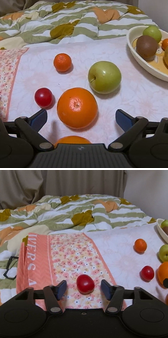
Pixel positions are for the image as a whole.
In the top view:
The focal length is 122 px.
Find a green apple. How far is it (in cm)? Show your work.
Position in the image: (104, 77)
Edges: (99, 61), (110, 92)
Size in pixels = sqrt((110 - 99)^2 + (92 - 61)^2) = 33 px
True size ≈ 5.3 cm
Depth = focal length * true size / size in pixels = 122 * 5.3 / 33 = 19.6 cm
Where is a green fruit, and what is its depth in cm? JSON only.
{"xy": [152, 34], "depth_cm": 24.7}
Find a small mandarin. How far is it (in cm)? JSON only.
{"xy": [62, 62], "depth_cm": 22.6}
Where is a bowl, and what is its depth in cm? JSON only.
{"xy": [159, 77], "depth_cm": 20.1}
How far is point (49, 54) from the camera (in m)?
0.278
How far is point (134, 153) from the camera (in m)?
0.047
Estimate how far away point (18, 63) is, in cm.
26.7
